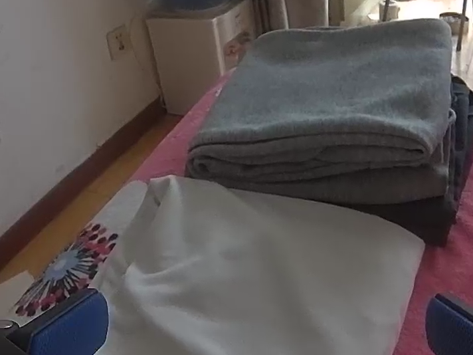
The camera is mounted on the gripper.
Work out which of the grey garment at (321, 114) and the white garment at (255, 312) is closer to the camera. white garment
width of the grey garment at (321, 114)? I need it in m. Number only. 0.197
